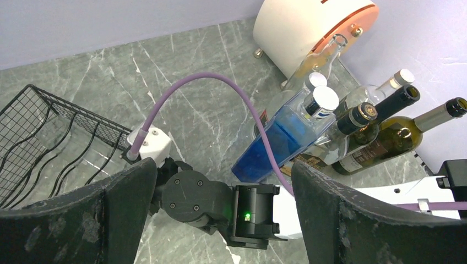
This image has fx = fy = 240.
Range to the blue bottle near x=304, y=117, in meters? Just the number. 0.291
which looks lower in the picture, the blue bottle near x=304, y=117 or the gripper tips The gripper tips.
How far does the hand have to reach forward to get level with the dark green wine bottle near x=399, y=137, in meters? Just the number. 0.192
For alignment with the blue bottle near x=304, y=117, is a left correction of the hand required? Nope.
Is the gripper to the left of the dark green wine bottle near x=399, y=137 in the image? Yep.
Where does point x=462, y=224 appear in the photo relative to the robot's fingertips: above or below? Below.
